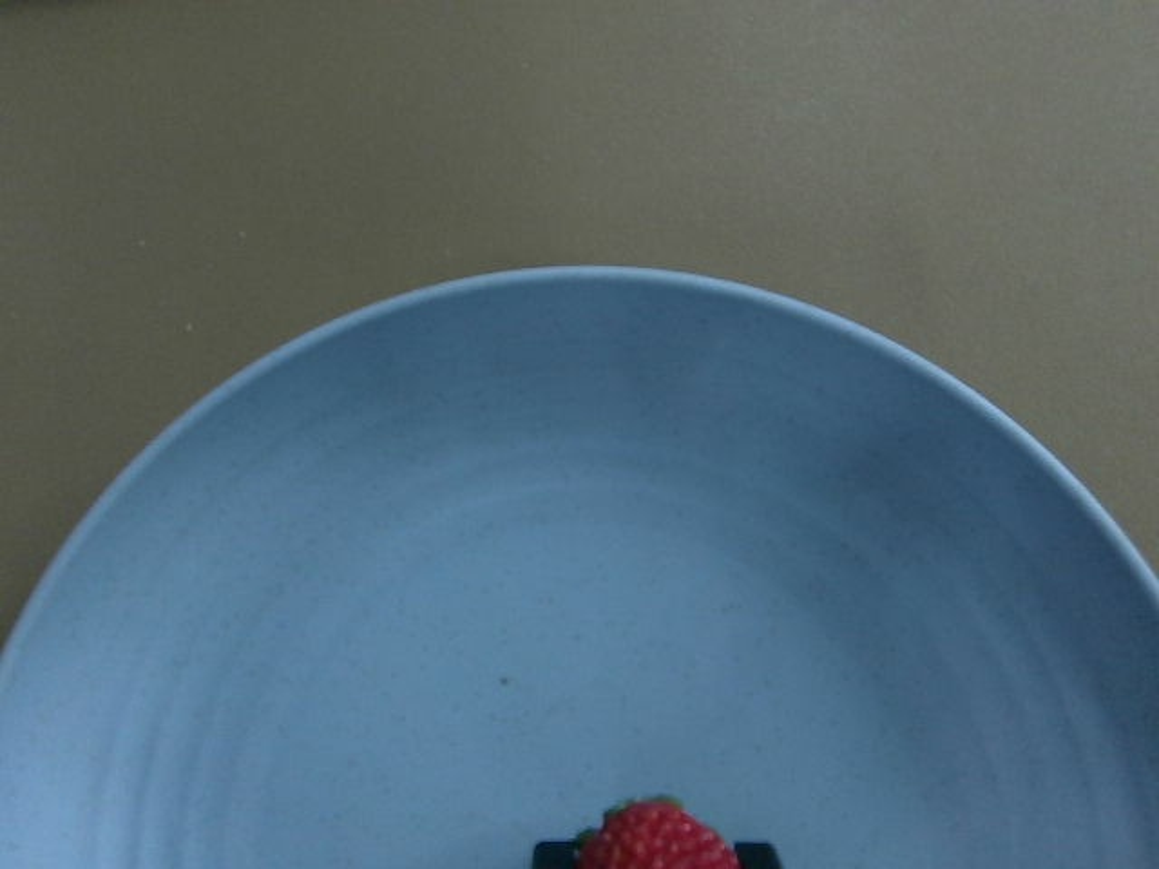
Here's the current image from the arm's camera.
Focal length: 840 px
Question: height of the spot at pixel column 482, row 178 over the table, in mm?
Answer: 0

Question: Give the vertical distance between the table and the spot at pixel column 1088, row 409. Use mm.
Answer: 0

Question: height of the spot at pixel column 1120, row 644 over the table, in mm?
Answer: 18

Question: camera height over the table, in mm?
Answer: 178

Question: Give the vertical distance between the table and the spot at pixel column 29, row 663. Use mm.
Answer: 29

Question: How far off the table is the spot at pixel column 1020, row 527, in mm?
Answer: 16

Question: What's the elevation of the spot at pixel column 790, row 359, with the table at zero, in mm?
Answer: 20

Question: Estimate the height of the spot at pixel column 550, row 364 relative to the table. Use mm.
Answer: 17

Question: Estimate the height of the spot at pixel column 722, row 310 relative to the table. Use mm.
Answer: 26

